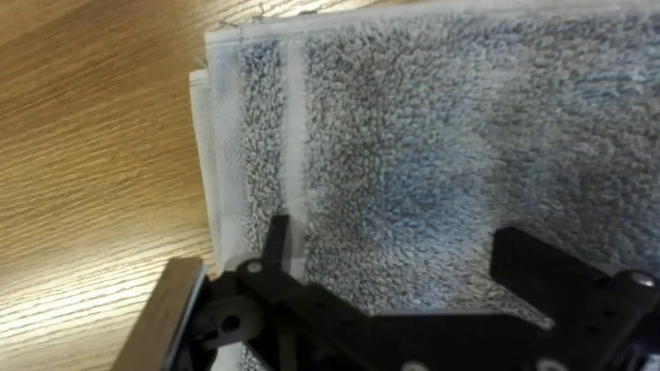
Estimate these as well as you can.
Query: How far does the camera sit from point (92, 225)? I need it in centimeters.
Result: about 19.6 centimeters
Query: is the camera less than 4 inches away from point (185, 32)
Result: no
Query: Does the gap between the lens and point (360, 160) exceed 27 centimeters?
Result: no
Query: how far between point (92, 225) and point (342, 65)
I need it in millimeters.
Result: about 152 millimeters
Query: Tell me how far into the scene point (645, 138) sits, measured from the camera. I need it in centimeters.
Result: about 14.0 centimeters
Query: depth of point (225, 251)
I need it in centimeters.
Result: about 17.7 centimeters
